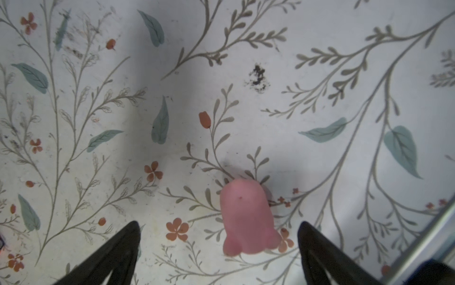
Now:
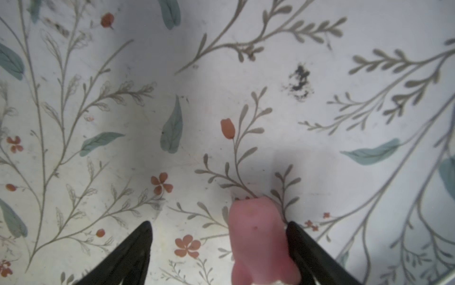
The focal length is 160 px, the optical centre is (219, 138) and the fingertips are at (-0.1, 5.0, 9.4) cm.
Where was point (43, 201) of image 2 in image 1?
[55, 195]
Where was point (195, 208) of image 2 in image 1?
[182, 192]
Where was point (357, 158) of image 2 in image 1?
[314, 136]
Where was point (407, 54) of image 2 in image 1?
[338, 50]
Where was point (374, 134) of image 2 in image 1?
[324, 115]
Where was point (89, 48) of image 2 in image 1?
[97, 65]
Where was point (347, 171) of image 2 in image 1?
[307, 149]
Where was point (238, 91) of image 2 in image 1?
[210, 89]
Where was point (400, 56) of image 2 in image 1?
[333, 52]
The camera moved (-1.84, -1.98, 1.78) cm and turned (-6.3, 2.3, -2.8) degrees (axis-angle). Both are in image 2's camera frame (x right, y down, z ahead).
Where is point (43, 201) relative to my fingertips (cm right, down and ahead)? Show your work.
In image 1: (55, 195)
Lens distortion: small
With the camera's turn undone = (55, 195) rotated by (6.3, -2.3, 2.8) degrees = (44, 170)
Shift in y = 170 - 201 = -31 px
Pixels from centre = 170 - 138 = 32 px
Depth = (focal length × move down - pixels from centre × move ahead) / shift = (160 × (-1.98) - 32 × 1.78) / (-31) = (-316.8 - 56.96) / (-31) = -373.76 / (-31) = 12.1 cm
Right of the camera ≈ -13.3 cm
Down from the camera ≈ 4.5 cm
From the fingertips = (right, down, depth) - fingertips = (-13.3, 4.5, 12.1) - (-0.1, 5.0, 9.4) = (-13.2, -0.5, 2.7) cm
Would closing now pinch that exact spot? no
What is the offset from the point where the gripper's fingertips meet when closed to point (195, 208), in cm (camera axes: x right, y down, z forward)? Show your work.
In image 1: (182, 192)
Lens distortion: small
With the camera's turn undone = (182, 192) rotated by (6.3, -2.3, 2.8) degrees = (174, 172)
Shift in y = 172 - 208 = -36 px
Pixels from centre = 172 - 138 = 34 px
Depth = (focal length × move down - pixels from centre × move ahead) / shift = (160 × (-1.98) - 34 × 1.78) / (-36) = (-316.8 - 60.52) / (-36) = -377.32 / (-36) = 10.5 cm
Right of the camera ≈ -1.6 cm
Down from the camera ≈ 4.3 cm
From the fingertips = (right, down, depth) - fingertips = (-1.6, 4.3, 10.5) - (-0.1, 5.0, 9.4) = (-1.5, -0.7, 1.1) cm
Would closing now pinch that exact spot? maybe
